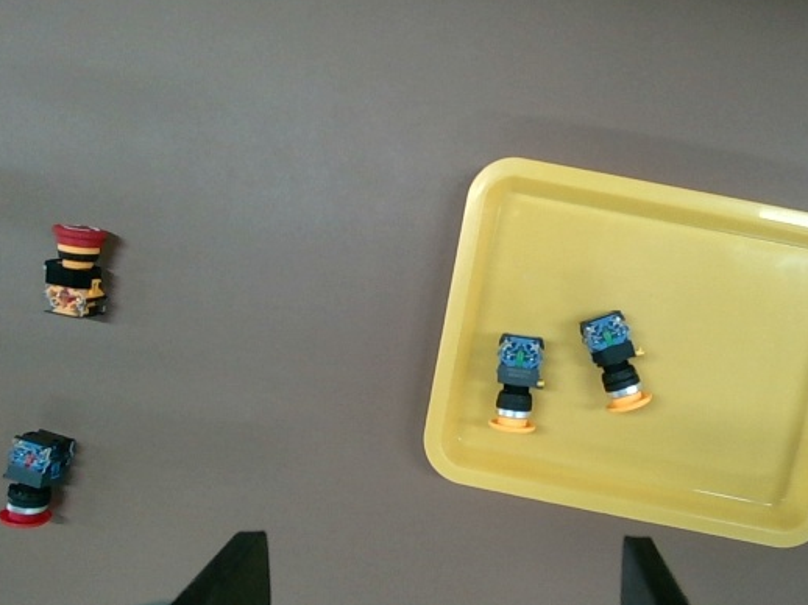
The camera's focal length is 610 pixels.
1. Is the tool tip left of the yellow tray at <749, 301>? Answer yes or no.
yes
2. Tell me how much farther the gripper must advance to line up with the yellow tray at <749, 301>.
Looks like 33.0 cm.
